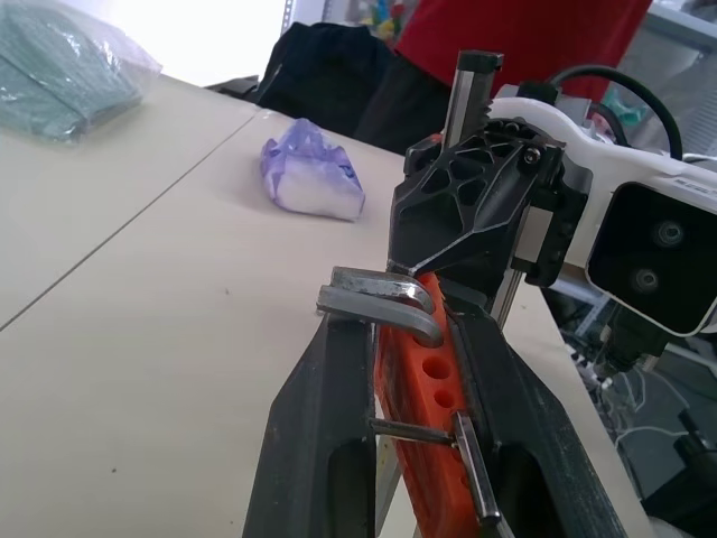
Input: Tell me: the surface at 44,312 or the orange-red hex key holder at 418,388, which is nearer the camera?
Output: the orange-red hex key holder at 418,388
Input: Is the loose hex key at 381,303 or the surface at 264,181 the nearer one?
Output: the loose hex key at 381,303
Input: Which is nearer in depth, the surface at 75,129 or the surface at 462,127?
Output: the surface at 462,127
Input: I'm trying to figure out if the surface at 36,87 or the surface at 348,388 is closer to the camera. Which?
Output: the surface at 348,388
